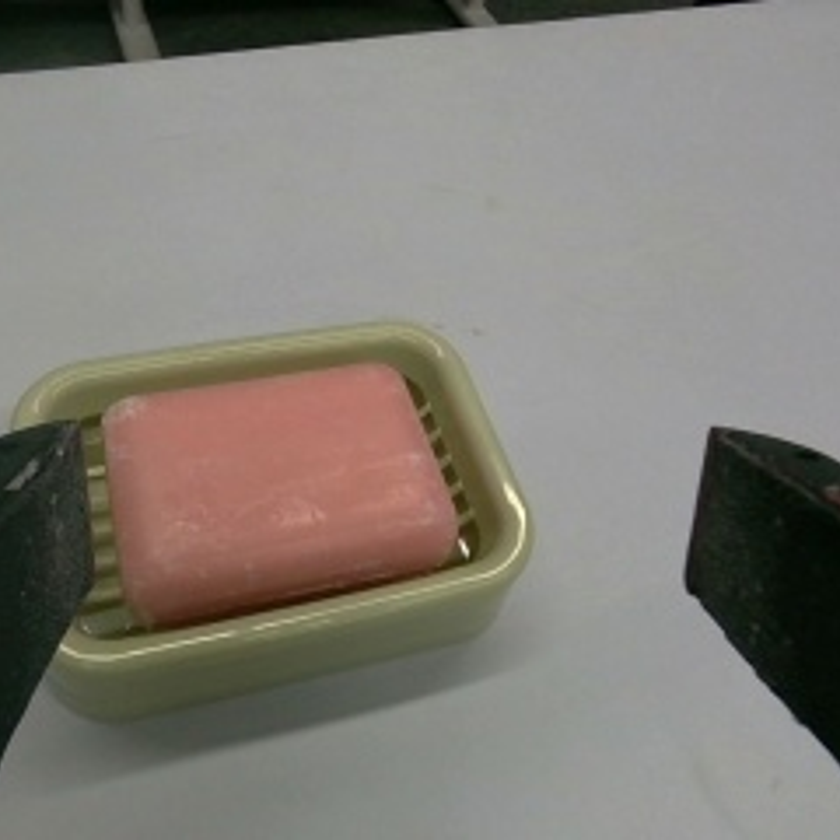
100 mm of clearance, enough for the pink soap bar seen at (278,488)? Yes.
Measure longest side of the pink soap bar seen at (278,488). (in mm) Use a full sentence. The maximum extent of the pink soap bar seen at (278,488) is roughly 75 mm.
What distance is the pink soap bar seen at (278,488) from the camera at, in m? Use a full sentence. The pink soap bar seen at (278,488) is at a depth of 0.171 m.
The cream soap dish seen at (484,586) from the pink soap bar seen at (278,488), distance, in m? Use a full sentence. Measured in 3D, the distance from the cream soap dish seen at (484,586) to the pink soap bar seen at (278,488) is 0.054 m.
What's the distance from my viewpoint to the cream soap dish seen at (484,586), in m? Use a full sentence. The depth of the cream soap dish seen at (484,586) is 0.179 m.
